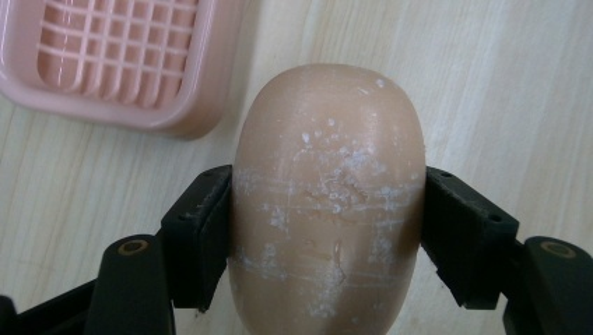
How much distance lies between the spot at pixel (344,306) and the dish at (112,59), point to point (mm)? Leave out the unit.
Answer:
128
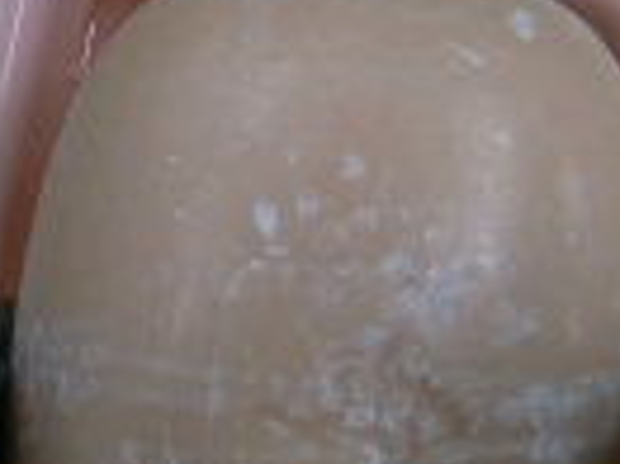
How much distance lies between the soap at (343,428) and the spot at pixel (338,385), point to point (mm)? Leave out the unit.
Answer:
3
